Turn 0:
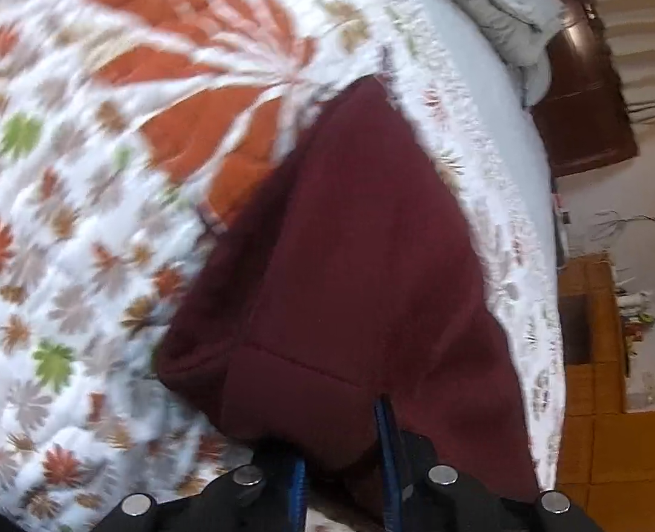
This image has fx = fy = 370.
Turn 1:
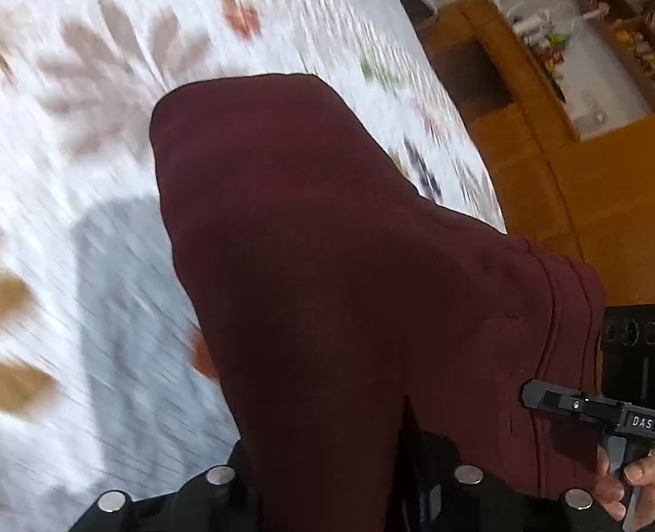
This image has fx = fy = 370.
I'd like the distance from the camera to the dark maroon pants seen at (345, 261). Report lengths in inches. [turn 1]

~4.6 inches

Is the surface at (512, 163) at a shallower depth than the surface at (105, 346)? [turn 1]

no

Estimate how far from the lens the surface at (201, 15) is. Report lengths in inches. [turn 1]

~10.9 inches

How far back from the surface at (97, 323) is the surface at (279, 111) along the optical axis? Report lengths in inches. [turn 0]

~2.7 inches

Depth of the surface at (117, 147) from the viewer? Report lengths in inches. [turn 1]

~7.4 inches

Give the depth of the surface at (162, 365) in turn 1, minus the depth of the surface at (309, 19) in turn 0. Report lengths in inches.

-1.6 inches

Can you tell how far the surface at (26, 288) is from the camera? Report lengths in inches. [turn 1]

~5.0 inches

